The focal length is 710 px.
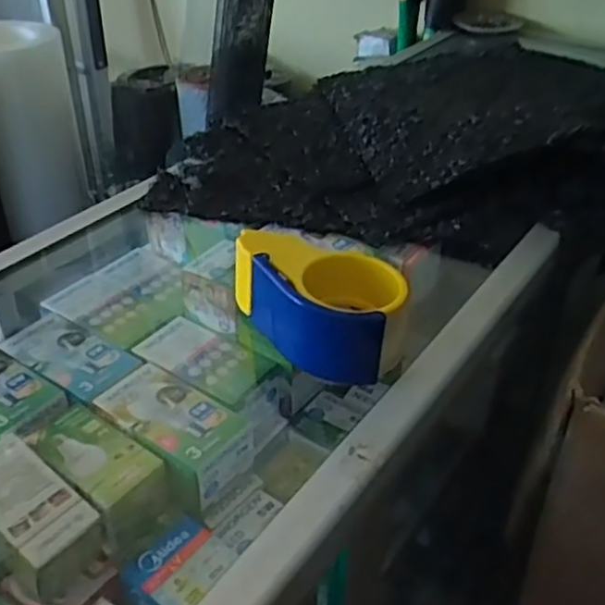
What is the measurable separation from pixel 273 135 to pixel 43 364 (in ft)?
1.27

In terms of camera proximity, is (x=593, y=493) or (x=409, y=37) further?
(x=409, y=37)

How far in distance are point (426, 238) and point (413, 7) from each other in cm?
95.3

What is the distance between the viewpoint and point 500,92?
0.83 meters

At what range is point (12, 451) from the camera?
20.66 inches

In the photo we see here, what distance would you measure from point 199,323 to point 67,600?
256 mm

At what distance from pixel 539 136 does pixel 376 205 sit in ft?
0.56

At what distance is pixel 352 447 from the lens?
44.3 centimetres

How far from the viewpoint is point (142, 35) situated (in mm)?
1930

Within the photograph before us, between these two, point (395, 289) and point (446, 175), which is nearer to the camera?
point (395, 289)

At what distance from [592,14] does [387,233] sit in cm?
95.4

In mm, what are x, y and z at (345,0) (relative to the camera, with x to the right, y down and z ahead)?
(94, -656, 1534)

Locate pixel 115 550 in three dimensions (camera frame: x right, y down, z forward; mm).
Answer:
(-140, 186, 533)

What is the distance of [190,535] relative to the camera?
52.4 centimetres

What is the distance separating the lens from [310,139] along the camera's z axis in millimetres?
820

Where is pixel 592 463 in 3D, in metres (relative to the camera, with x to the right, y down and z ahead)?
(0.228, 0.126, 0.552)

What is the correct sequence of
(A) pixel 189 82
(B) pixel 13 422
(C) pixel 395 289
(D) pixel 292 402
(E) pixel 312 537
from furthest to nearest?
(A) pixel 189 82 > (D) pixel 292 402 > (B) pixel 13 422 > (C) pixel 395 289 > (E) pixel 312 537

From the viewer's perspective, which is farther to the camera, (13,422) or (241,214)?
(241,214)

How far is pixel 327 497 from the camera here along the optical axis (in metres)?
0.41

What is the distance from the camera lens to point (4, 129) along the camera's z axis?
152.1 cm

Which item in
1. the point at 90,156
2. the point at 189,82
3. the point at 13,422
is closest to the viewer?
the point at 13,422

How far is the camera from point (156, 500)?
1.779 feet

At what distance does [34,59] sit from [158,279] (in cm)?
101.4
